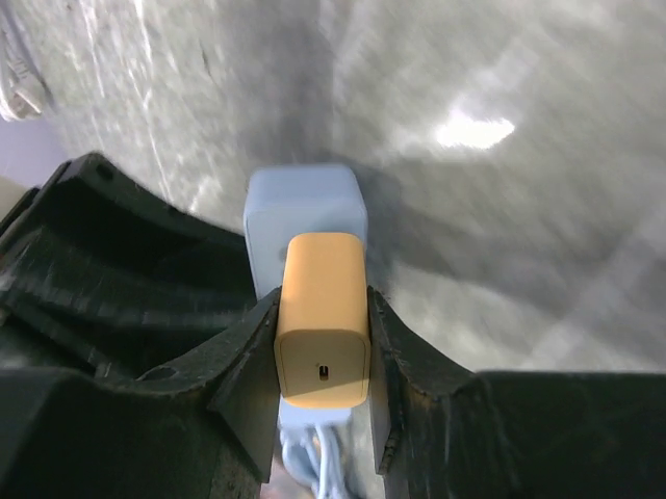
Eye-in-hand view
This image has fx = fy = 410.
how far away is the spot at column 552, row 358 from the camera in this shot
Reply in plain English.
The spot at column 552, row 358 sits 14.0 cm from the camera.
Depth to the spot at column 605, row 100, please. Reply in plain English.
Measured from the camera, the spot at column 605, row 100 is 9.2 cm away.
Estimate the distance from the camera to the spot at column 349, row 478. Reply in plain English.
The camera sees the spot at column 349, row 478 at a depth of 38.5 cm.
Tell me the distance from the camera to the spot at column 84, row 257. Reply in plain English.
The estimated depth of the spot at column 84, row 257 from the camera is 14.2 cm.
camera to the spot at column 128, row 161 distance pls
Reply in plain English.
As far as I can tell, the spot at column 128, row 161 is 38.1 cm from the camera.
Give me the range from the camera to the spot at column 450, row 447. Reply in plain English.
From the lens, the spot at column 450, row 447 is about 4.6 cm away.
how far away is the spot at column 474, row 445 from the camera in this shot
Reply in plain English.
From where the picture was taken, the spot at column 474, row 445 is about 3.8 cm away.
what's the real distance the spot at column 605, row 100 to the spot at column 450, row 447
Reply in plain English.
In the real scene, the spot at column 605, row 100 and the spot at column 450, row 447 are separated by 8.7 cm, point to point.
